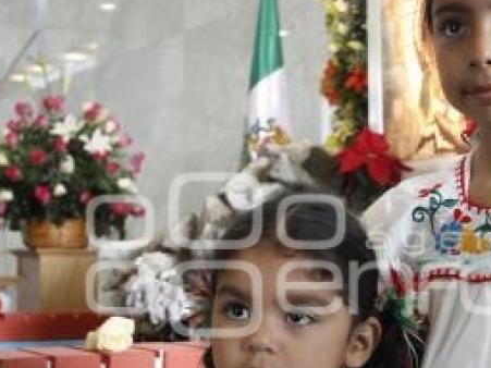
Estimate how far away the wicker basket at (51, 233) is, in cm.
557.8
